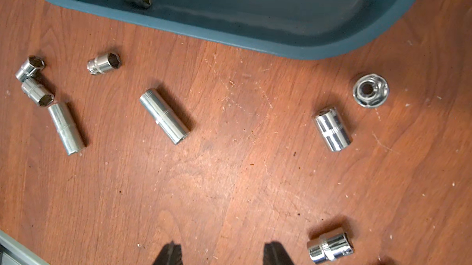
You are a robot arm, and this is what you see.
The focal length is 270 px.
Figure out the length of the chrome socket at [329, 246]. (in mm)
About 29 mm.
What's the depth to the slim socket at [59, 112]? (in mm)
About 252 mm.
